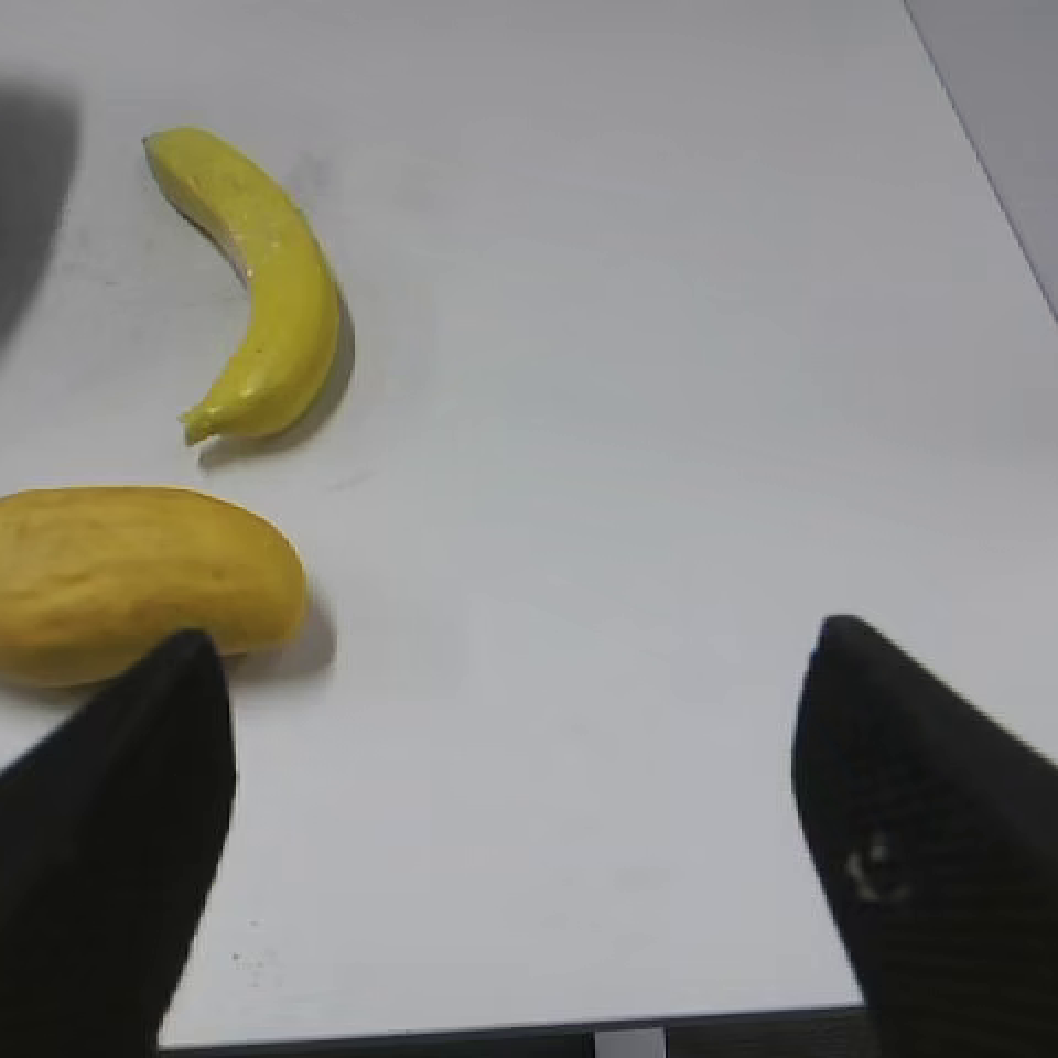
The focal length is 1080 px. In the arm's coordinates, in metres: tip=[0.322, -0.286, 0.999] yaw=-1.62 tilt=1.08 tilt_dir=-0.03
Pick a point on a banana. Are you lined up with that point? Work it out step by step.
Banana: at (223, 192)
Spot straight below the gripper: below the picture
Error right in the picture ≈ -0.122 m
Error up in the picture ≈ 0.316 m
Picture right, in the arm's axes = (cos(yaw), sin(yaw)) = (cos(-1.62), sin(-1.62)) = (-0.049, -0.999)
Picture up, in the arm's axes = (-sin(yaw), cos(yaw)) = (0.999, -0.049)
Move = error right * picture right + error up * picture up = -0.122 * (-0.049, -0.999) + 0.316 * (0.999, -0.049) = (0.322, 0.106) m
Goal = tip + move = (0.322, -0.286) + (0.322, 0.106) = (0.644, -0.180) m
Distance to move = sqrt(0.322^2 + 0.106^2) = 0.339 m
Lined up (within 0.02 m)? 0.339 >= 0.02, so no
